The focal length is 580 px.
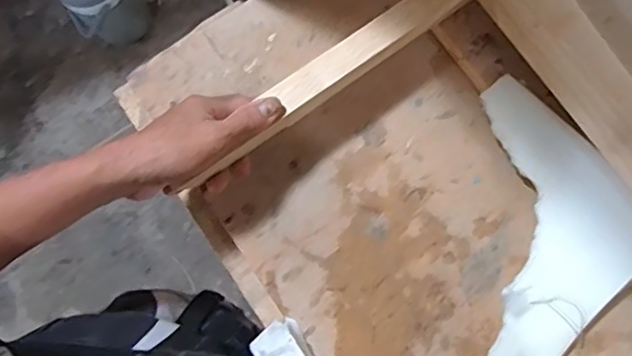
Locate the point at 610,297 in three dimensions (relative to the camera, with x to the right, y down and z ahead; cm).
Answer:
(29.2, 11.6, 57.5)

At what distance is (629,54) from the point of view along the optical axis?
2.004 feet

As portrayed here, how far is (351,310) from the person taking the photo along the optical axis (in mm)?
608

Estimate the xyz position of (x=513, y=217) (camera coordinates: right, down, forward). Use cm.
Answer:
(21.0, 3.9, 61.2)

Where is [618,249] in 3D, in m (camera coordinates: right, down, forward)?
(0.296, 0.067, 0.560)

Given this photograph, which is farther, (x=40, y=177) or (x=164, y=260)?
(x=164, y=260)

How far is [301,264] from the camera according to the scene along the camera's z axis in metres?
0.61

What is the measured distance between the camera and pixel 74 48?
1.52 m

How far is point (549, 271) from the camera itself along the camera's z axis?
0.58 meters

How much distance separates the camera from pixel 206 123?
19.62 inches

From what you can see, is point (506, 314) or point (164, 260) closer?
point (506, 314)

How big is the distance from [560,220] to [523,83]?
0.14 meters

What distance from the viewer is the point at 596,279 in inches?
22.46

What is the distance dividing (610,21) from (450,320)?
1.210 ft

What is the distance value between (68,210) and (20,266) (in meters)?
1.11

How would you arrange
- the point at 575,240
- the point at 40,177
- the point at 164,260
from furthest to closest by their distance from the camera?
the point at 164,260 → the point at 575,240 → the point at 40,177

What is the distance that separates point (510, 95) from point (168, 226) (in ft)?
3.58

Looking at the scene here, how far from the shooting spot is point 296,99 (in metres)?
0.53

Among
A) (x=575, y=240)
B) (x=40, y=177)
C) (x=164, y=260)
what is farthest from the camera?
(x=164, y=260)

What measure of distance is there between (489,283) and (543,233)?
7.6 cm

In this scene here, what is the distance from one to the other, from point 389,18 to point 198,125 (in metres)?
0.21

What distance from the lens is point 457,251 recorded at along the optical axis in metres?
0.61

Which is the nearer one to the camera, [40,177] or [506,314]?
[40,177]
